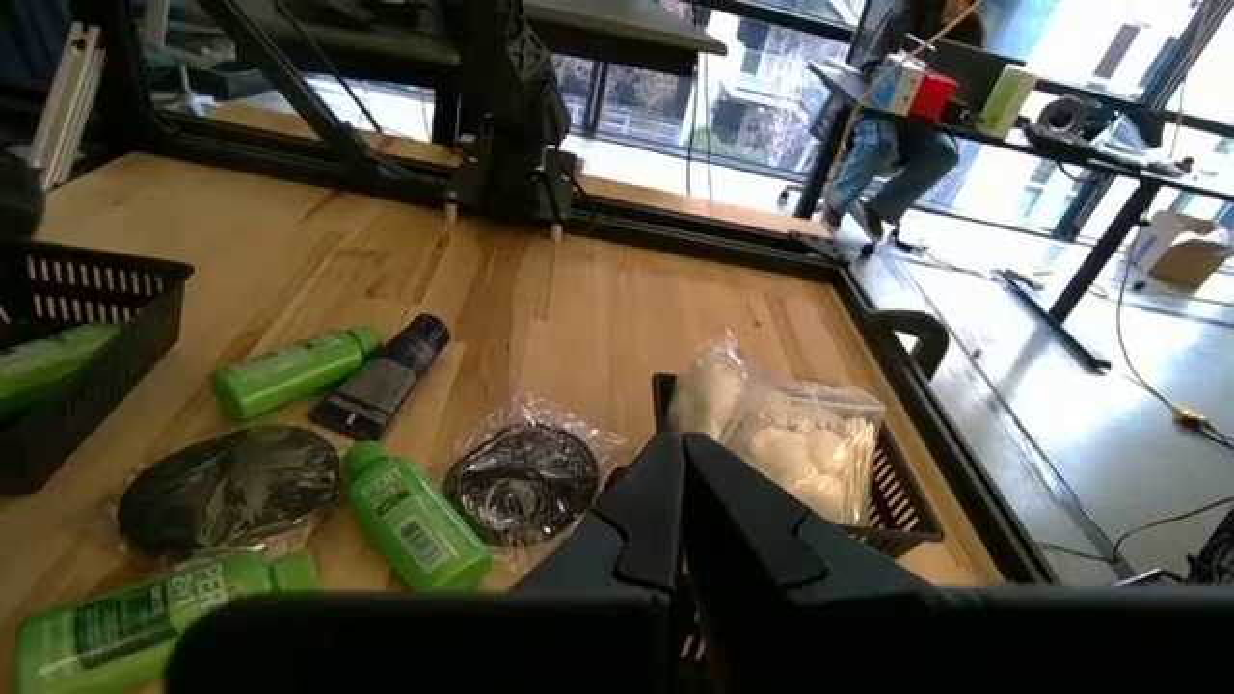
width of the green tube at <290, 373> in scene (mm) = 35
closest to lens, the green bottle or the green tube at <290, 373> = green bottle
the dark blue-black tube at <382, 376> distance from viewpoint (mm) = 388
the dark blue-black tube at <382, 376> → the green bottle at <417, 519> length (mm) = 118
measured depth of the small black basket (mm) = 368
